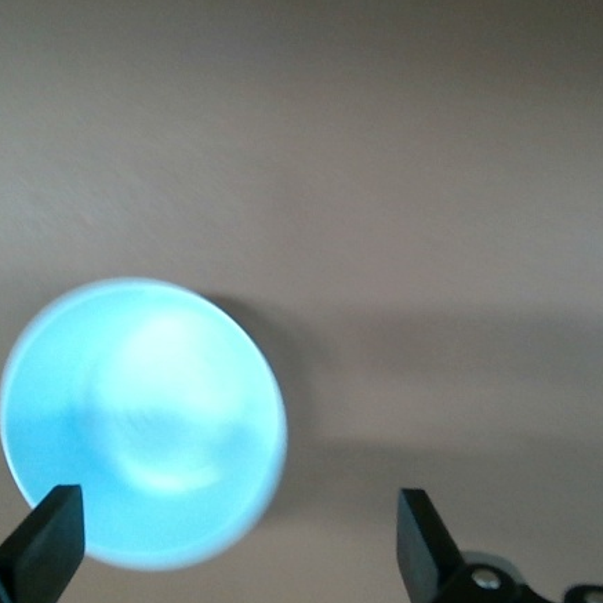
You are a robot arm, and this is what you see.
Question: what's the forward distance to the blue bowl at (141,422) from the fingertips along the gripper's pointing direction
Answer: 95 millimeters ahead.

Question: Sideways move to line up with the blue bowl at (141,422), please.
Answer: That's 56 millimeters left.

